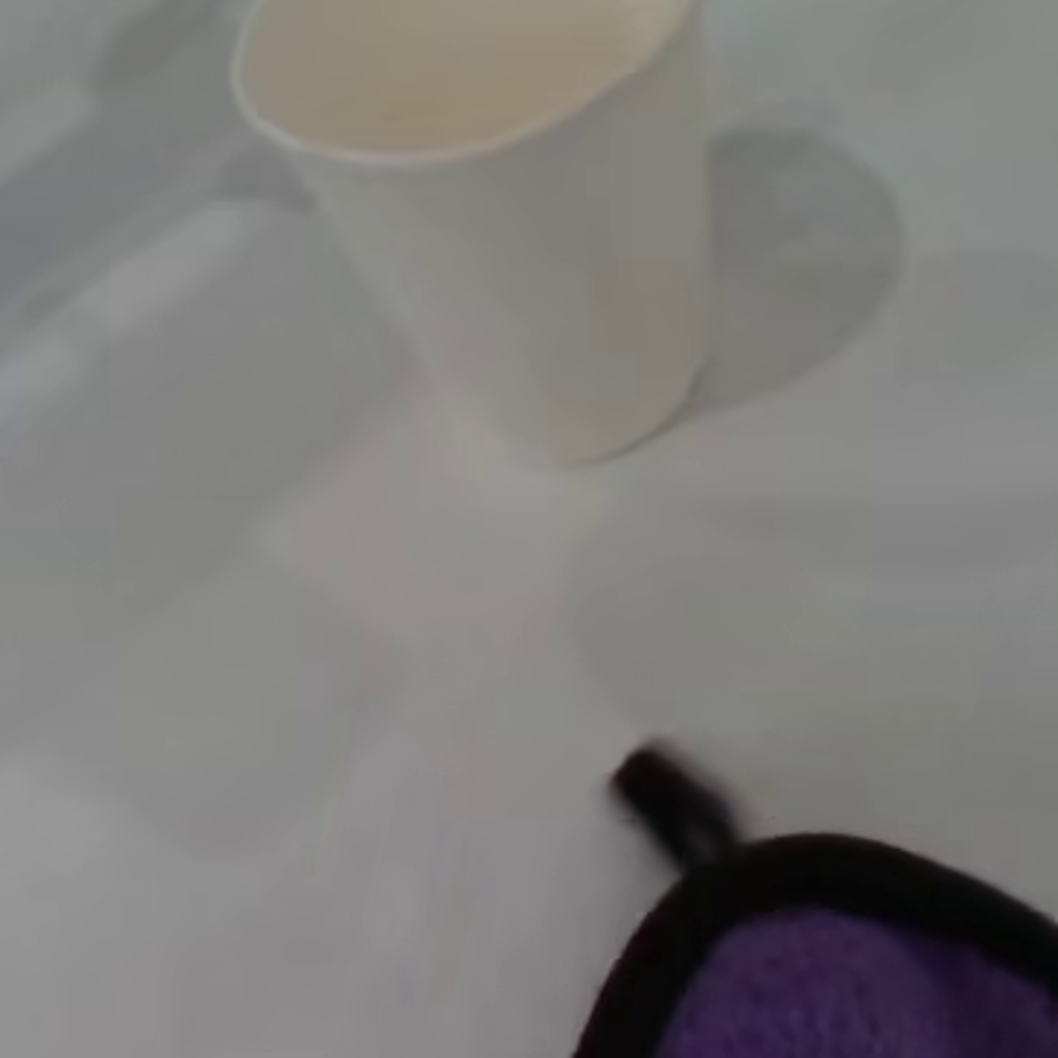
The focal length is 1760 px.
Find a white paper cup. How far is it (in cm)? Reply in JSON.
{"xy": [473, 62], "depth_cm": 30.6}
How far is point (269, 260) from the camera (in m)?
0.372
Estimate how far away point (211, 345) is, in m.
0.361
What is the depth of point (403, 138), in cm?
30.4
